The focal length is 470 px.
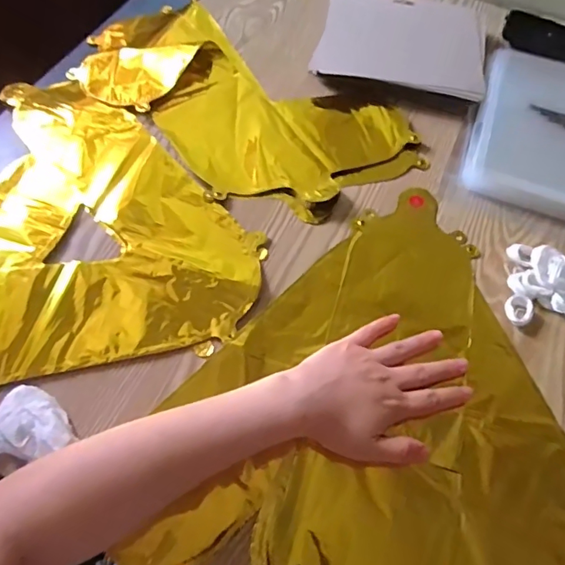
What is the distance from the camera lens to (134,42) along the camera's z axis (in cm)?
61.1

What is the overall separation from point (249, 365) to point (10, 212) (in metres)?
0.292

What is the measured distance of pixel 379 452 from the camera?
34.8 cm

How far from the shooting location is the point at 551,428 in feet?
1.269

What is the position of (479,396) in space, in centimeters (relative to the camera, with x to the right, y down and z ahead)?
(16.6, 9.6, 39.9)

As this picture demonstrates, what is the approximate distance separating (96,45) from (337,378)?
56.1 centimetres

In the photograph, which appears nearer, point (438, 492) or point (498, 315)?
point (438, 492)

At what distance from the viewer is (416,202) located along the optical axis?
494 mm

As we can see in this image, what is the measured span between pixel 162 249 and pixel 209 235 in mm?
47

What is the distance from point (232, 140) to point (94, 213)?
0.170 m

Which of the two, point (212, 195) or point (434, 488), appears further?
point (212, 195)

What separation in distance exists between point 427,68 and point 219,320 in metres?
0.427

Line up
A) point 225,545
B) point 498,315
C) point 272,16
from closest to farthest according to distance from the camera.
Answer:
point 225,545
point 498,315
point 272,16

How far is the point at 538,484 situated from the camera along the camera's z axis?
0.369 m

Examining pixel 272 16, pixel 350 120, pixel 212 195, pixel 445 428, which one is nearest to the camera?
pixel 445 428

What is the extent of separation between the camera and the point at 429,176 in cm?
51.7

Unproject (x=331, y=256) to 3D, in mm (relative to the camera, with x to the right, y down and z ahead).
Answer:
(48, -26, 460)

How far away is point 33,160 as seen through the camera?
1.596 feet

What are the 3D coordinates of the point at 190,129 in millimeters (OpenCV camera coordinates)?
(-105, -174, 530)

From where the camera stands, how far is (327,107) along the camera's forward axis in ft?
1.823

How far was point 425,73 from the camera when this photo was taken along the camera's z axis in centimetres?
59.1

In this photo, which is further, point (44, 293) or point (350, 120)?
point (350, 120)

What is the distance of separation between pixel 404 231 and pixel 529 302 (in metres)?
0.133
